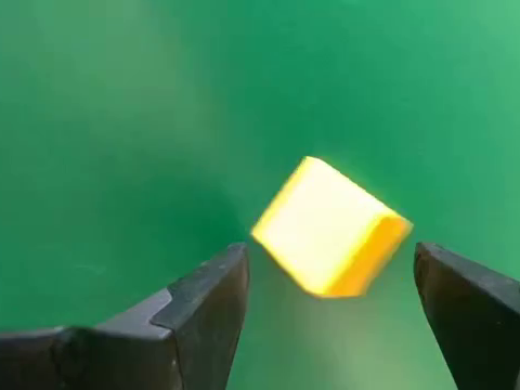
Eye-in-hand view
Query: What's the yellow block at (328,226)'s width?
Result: 4.3cm.
